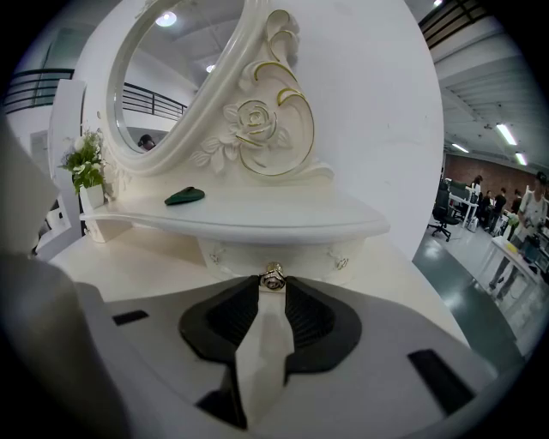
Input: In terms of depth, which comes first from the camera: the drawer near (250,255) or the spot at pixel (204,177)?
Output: the drawer near (250,255)
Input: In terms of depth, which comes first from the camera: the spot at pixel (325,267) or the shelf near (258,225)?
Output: the shelf near (258,225)
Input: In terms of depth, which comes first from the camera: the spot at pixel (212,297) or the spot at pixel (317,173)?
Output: the spot at pixel (212,297)
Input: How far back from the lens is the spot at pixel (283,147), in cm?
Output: 17.6 cm
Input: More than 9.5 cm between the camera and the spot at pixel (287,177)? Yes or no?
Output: yes
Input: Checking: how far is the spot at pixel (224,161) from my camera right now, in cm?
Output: 19.9 cm
